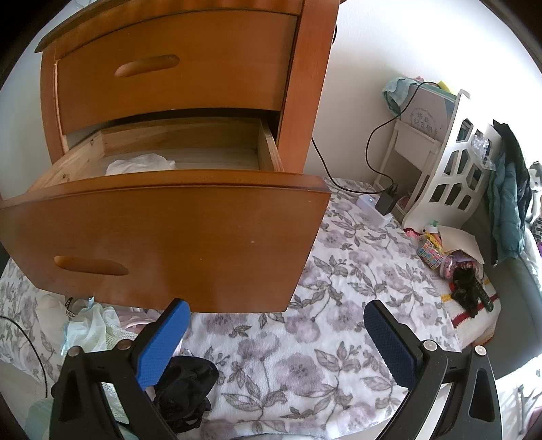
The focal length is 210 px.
Looking at this photo, would you say the white power block at (372, 209) is nearer to the camera than pixel (167, 150)? Return JSON.
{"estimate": false}
Length of the straight line joining the white power block at (372, 209) and pixel (225, 308), in centimeters? Return JSON.
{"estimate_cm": 51.0}
Estimate depth: pixel (364, 262). (in centimeters) Return JSON.
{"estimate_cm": 42.5}
What depth does the camera see pixel (200, 85) at, in centimeters? Return JSON.
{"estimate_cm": 21.8}
Find the depth of pixel (145, 184). (in centimeters) Return JSON.
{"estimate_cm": 9.5}
Is the separation between pixel (225, 308) and the camera under 41 cm? Return JSON.
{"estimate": true}
Pixel (271, 411) or pixel (326, 216), which one's closer? Return JSON.
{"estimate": "pixel (271, 411)"}
